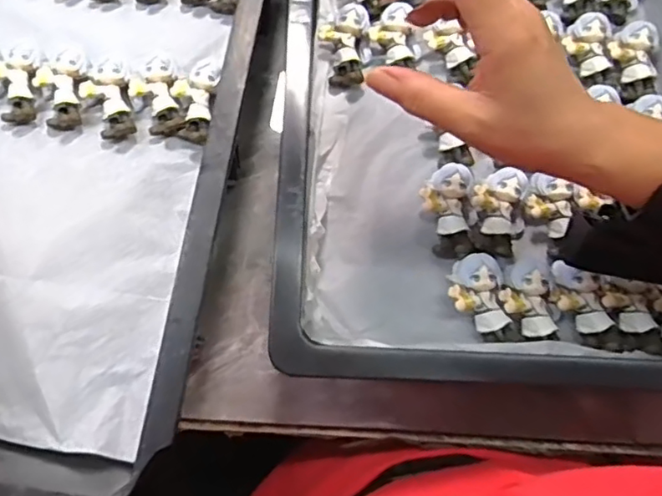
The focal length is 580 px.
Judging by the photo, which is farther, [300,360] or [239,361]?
[239,361]

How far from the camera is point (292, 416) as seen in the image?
39.0 cm

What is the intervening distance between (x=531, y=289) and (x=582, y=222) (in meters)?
0.057

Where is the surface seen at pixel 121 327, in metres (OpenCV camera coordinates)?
(-0.138, 0.051, 0.380)

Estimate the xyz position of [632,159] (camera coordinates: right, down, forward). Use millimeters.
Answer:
(149, -46, 299)

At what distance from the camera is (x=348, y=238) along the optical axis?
0.415 meters

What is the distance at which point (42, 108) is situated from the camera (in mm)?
412

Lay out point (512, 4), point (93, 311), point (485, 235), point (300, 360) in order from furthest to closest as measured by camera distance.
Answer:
point (485, 235), point (93, 311), point (300, 360), point (512, 4)

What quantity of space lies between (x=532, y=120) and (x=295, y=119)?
13.3 centimetres

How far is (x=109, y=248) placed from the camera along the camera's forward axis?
388 mm

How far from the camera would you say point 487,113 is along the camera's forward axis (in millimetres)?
285

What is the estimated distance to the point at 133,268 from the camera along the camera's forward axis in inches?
15.36

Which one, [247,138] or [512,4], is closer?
[512,4]

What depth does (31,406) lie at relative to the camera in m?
0.357

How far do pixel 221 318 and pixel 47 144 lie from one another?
0.179m

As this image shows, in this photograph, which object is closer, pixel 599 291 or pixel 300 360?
pixel 300 360

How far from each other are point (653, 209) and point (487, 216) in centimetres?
11.6

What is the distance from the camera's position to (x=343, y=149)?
43.1cm

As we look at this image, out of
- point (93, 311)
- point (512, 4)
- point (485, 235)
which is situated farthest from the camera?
point (485, 235)

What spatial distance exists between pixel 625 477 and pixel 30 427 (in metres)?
0.322

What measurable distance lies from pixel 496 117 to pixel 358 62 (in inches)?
6.92

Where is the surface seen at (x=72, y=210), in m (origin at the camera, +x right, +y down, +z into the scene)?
(-0.178, -0.027, 0.387)

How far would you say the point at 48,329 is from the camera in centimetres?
36.4
